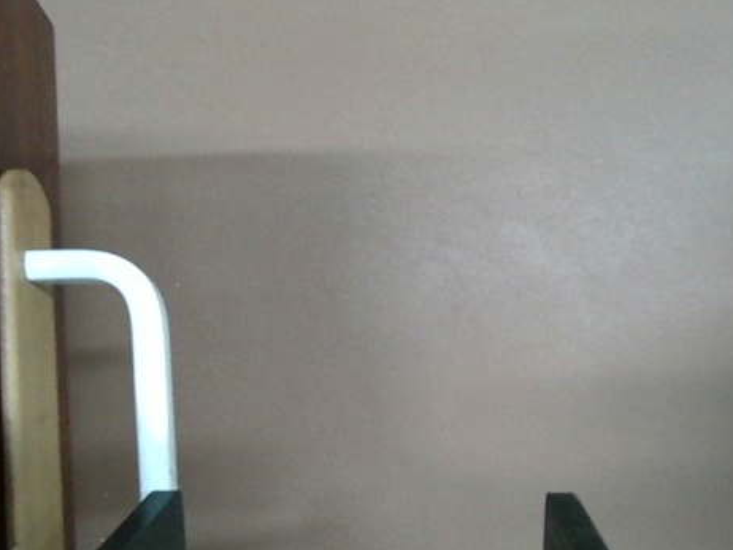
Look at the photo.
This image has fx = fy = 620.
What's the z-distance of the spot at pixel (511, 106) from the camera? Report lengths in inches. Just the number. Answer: 12.9
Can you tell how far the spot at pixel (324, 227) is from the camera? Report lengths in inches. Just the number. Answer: 12.3
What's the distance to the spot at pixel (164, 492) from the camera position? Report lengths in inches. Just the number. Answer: 5.9
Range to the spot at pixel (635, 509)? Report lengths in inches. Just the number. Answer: 12.0
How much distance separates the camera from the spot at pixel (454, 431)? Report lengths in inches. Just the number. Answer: 11.9
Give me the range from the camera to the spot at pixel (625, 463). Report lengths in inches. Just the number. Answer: 12.1
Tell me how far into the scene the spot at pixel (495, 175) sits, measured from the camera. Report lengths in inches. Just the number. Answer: 12.7
